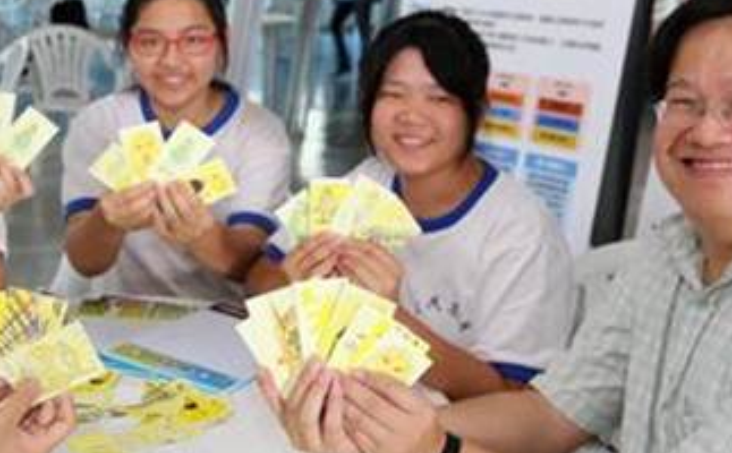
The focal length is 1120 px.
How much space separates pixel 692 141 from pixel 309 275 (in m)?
0.70

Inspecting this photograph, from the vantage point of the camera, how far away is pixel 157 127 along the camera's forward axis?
202cm

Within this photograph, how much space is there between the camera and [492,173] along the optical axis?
207 cm

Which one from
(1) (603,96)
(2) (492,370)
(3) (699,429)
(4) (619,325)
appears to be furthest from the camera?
(1) (603,96)

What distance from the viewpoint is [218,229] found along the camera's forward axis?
215cm

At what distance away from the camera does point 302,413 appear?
130 cm

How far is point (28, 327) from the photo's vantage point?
4.56 feet

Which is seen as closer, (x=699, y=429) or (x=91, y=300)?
(x=699, y=429)

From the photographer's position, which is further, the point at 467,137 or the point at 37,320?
the point at 467,137

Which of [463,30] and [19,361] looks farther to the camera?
[463,30]

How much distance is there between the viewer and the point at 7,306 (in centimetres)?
139

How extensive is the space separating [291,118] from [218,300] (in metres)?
5.88

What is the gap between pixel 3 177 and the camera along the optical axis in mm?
1926

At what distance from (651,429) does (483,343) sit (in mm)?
505

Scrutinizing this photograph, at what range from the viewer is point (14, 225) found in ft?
17.8

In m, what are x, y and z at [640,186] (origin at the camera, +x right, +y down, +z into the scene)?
(0.82, -0.11, 3.57)

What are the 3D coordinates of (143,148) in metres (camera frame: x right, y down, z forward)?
(-0.40, -0.14, 1.99)

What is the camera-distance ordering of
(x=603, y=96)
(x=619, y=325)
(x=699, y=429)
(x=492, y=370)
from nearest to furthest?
(x=699, y=429)
(x=619, y=325)
(x=492, y=370)
(x=603, y=96)

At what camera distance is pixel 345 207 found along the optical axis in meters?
1.83

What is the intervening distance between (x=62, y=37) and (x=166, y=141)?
17.1ft

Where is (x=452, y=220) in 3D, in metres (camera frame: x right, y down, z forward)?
(0.15, -0.01, 2.02)

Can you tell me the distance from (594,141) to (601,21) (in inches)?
11.7

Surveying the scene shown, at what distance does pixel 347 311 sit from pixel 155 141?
2.50ft
